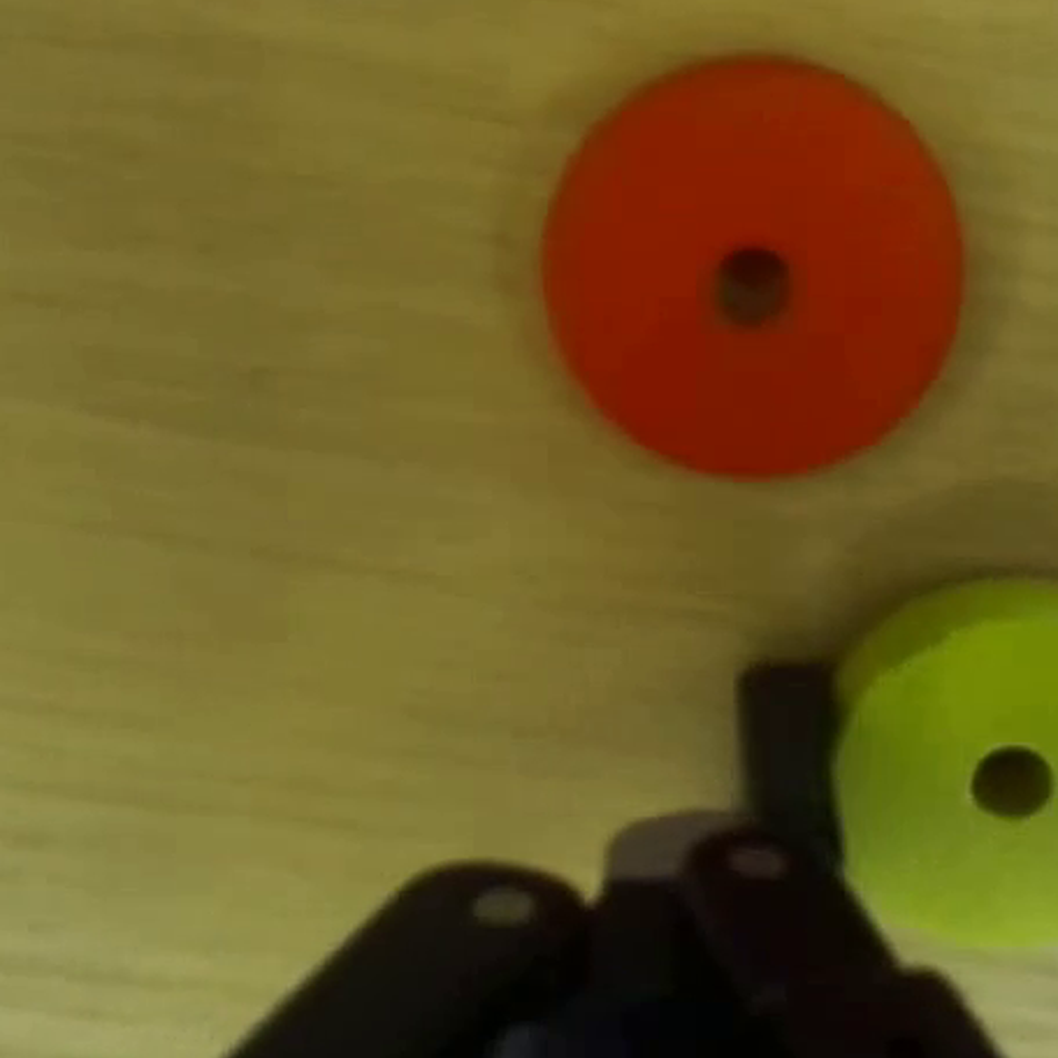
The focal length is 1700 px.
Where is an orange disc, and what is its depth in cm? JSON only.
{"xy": [752, 244], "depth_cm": 14.6}
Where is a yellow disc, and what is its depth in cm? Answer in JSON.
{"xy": [1022, 727], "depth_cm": 15.5}
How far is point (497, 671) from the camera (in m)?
0.169
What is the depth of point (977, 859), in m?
0.158
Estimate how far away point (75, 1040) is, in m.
0.181
